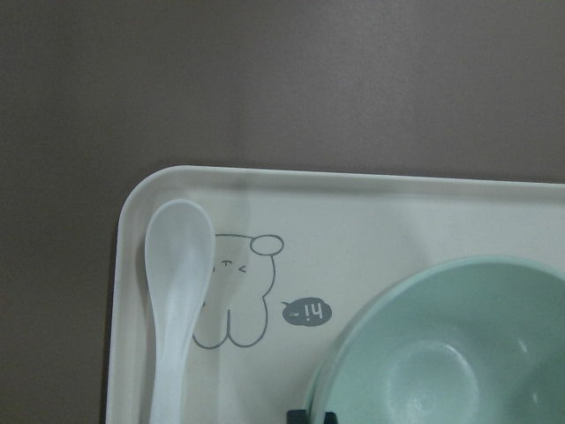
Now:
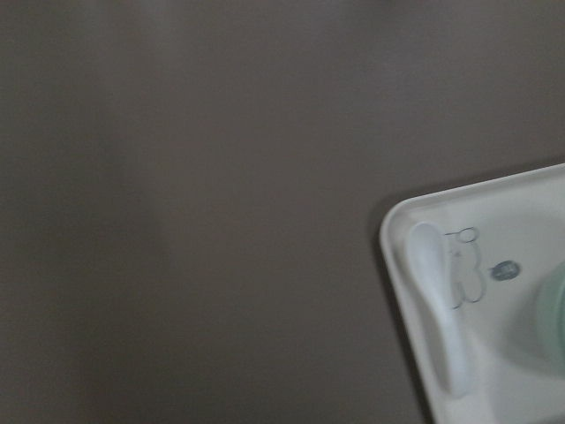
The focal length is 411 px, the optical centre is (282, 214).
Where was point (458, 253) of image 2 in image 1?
[243, 268]
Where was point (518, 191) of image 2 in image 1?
[362, 205]
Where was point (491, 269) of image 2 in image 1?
[285, 304]
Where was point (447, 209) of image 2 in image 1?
[247, 200]
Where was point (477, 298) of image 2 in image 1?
[250, 341]
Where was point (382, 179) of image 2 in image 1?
[165, 130]
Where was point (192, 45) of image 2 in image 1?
out of view
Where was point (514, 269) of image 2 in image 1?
[320, 313]
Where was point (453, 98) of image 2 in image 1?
[309, 53]
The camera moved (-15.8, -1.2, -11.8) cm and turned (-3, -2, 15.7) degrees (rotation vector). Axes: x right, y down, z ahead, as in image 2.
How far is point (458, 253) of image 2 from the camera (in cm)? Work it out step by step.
Match in image 1: (243, 268)
Lens distortion: small
Without the rotation = (243, 268) rotated by (3, 2, -15.7) degrees = (270, 253)
Parallax in x = 270 - 458 = -188 px
Pixels from centre = 270 - 282 = -12 px
Depth = (focal length × move right - pixels from centre × move ahead) / parallax = (411 × (-15.8) - (-12) × (-11.8)) / (-188) = (-6493.8 - 141.6) / (-188) = -6635.4 / (-188) = 35.3 cm
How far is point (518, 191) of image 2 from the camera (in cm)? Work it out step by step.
Match in image 1: (362, 205)
Lens distortion: small
Without the rotation = (362, 205) rotated by (3, 2, -15.7) degrees = (369, 160)
Parallax in x = 369 - 518 = -149 px
Pixels from centre = 369 - 282 = 87 px
Depth = (focal length × move right - pixels from centre × move ahead) / parallax = (411 × (-15.8) - 87 × (-11.8)) / (-149) = (-6493.8 - (-1026.6)) / (-149) = -5467.2 / (-149) = 36.7 cm
